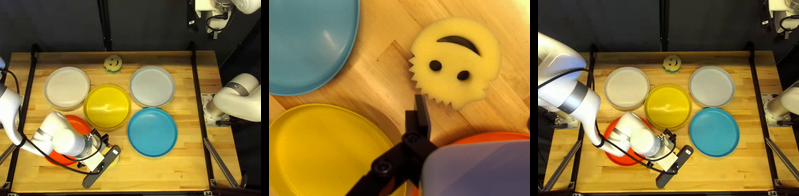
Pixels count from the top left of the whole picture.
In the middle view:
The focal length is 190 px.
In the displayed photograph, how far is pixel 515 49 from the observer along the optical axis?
0.24 metres

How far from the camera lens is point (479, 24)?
20.4cm

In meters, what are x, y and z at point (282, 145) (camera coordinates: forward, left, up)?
(0.339, 0.208, -0.083)

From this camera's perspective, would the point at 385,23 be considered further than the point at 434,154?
Yes

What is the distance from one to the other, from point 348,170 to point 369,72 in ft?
0.59

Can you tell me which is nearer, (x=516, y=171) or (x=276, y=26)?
(x=516, y=171)

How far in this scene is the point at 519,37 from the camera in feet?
0.76

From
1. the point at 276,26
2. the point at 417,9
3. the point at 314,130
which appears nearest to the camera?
the point at 417,9

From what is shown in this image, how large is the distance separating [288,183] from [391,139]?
225 millimetres

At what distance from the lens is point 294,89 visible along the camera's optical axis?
0.29m

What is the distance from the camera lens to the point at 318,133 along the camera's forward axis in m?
0.32

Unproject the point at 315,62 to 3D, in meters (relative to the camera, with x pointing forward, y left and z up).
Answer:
(0.283, 0.123, 0.052)

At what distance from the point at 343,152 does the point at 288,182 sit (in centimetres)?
13.8

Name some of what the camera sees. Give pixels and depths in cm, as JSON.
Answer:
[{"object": "yellow smiley sponge", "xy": [455, 62], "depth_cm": 21.7}]

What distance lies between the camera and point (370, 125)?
29.9 cm

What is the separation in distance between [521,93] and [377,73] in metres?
0.19

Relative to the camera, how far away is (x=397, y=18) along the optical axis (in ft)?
0.82

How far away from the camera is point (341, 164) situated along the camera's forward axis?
33.1 centimetres
